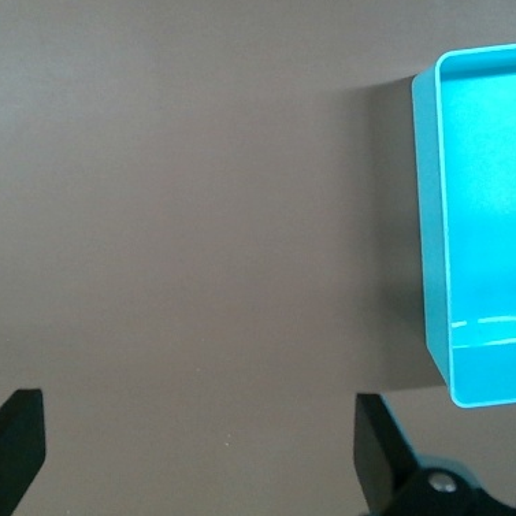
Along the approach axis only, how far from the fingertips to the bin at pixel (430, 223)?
Roughly 35.6 cm ahead of the tips.
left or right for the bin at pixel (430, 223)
The bin at pixel (430, 223)? right.
